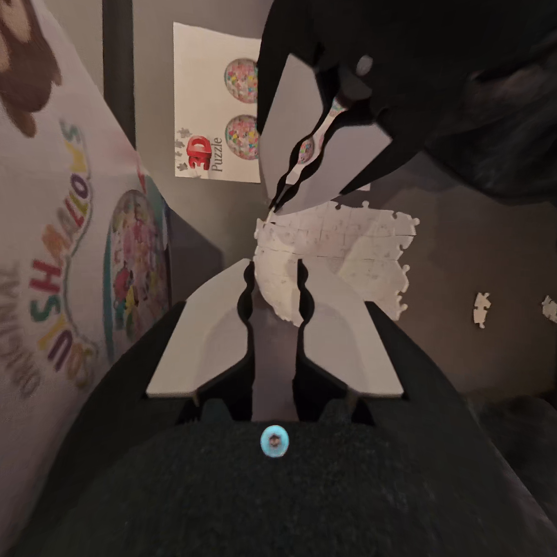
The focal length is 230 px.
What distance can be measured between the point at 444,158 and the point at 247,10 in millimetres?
276

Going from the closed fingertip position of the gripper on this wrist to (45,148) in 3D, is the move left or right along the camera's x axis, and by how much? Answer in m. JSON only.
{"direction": "left", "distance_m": 0.056}

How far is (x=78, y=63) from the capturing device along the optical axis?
75 mm

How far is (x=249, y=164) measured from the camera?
239mm

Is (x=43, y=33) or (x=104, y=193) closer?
(x=43, y=33)

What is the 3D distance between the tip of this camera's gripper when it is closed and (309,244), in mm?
105

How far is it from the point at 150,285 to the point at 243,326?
0.299ft

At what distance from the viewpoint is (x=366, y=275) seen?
0.726ft

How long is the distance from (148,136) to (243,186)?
9.5 cm

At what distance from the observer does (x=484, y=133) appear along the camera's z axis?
0.258 metres

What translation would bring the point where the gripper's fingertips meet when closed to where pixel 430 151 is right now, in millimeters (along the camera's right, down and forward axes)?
(190, -148, 147)

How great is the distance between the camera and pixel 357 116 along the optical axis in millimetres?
119

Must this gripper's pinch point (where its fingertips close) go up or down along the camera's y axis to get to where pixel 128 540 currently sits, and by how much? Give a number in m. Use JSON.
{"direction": "down", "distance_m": 0.051}

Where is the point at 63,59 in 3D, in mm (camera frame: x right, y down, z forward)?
(-61, -62, 67)

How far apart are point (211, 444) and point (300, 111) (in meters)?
0.145

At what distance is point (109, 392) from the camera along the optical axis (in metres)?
0.062

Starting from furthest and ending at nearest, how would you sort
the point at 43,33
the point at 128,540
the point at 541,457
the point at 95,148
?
the point at 541,457 → the point at 95,148 → the point at 43,33 → the point at 128,540

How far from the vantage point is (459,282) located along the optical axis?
0.301 metres

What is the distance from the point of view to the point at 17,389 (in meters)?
0.046

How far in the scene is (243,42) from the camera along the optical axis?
240 millimetres

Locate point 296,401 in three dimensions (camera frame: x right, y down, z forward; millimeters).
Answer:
(19, 128, 244)

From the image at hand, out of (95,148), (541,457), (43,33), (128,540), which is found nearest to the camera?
(128,540)

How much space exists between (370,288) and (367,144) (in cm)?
12.9

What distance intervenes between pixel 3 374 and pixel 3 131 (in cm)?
4.7

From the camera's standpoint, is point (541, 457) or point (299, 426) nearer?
point (299, 426)

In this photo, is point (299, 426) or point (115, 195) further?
point (115, 195)

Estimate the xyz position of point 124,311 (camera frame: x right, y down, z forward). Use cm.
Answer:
(-6.8, 1.4, 10.3)
